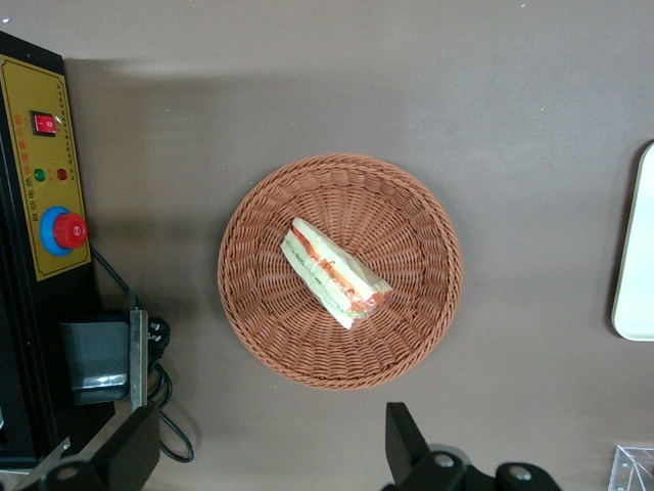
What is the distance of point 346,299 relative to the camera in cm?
40.5

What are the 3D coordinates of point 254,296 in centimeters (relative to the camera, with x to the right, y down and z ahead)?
(-9.7, 5.9, 51.5)

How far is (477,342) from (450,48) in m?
0.378

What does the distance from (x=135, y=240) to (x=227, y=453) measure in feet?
1.117

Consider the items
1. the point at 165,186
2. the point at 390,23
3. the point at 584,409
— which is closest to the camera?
the point at 390,23

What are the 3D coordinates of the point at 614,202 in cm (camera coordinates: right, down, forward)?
(36.2, -6.2, 50.0)

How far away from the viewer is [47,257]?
1.444ft

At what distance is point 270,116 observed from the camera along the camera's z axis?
0.490 m

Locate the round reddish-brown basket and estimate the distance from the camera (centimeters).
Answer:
(269, 337), 51.2 centimeters

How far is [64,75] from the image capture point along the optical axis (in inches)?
18.86

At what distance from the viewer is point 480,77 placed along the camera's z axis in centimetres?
47.4

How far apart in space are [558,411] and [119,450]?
618 millimetres

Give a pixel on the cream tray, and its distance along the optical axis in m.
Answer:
(634, 277), 0.515 m

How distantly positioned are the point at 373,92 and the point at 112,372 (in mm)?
473

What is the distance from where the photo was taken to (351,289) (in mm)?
407

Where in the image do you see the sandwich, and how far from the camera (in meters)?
(333, 273), 0.423 meters

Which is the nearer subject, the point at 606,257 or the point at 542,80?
the point at 542,80

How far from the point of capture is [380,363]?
508 mm

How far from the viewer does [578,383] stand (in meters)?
0.551

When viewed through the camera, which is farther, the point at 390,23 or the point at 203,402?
the point at 203,402
